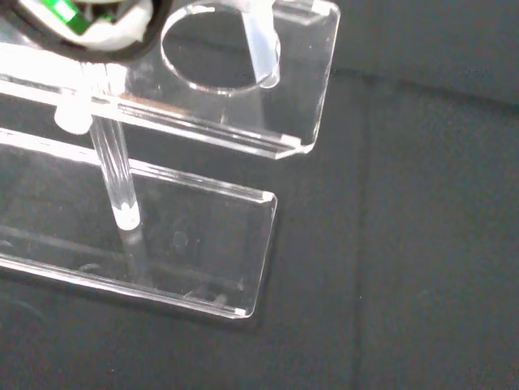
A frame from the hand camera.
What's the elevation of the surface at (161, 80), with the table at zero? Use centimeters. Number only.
18.5

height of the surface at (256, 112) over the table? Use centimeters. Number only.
18.6

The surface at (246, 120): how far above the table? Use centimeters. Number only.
18.5

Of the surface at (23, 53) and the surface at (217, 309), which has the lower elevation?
surface at (217, 309)

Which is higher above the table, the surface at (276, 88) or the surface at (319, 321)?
surface at (276, 88)

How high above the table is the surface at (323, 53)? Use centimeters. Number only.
18.6

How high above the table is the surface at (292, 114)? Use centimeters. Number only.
18.6

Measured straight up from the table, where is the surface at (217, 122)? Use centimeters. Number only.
18.4

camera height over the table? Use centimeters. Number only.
32.7

